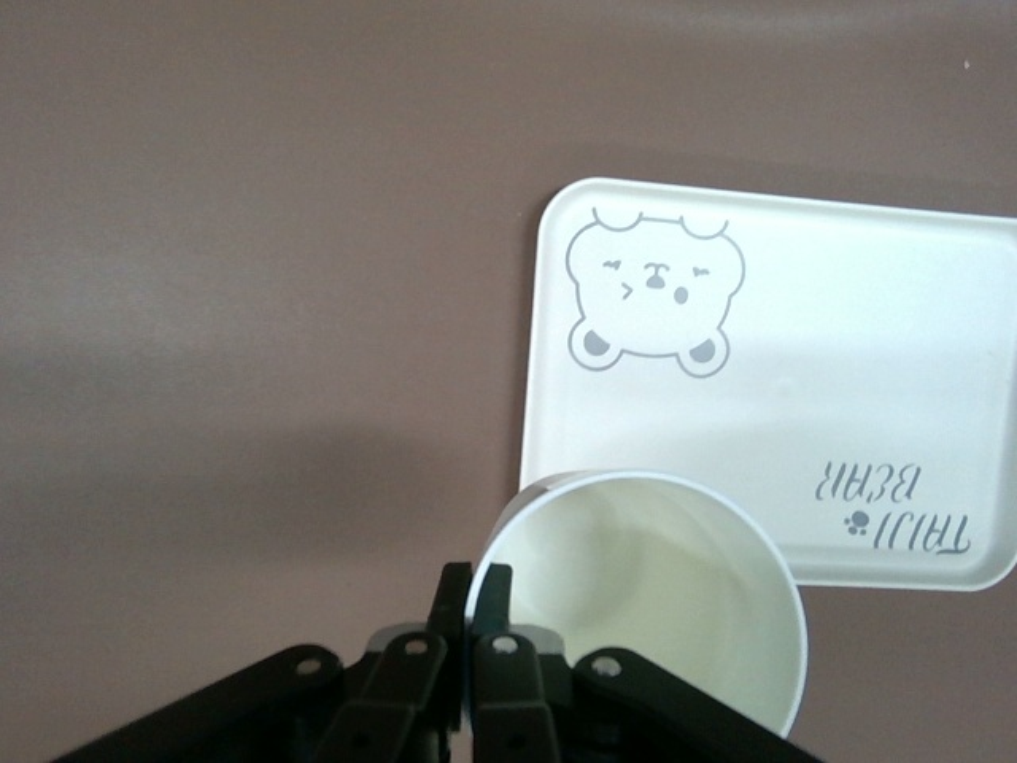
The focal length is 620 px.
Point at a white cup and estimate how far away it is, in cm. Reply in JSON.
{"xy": [644, 563], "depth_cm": 20.6}
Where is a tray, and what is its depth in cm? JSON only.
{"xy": [803, 356], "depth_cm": 35.9}
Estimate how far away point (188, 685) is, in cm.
34.7
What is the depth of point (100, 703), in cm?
34.4
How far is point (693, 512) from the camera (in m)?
0.185
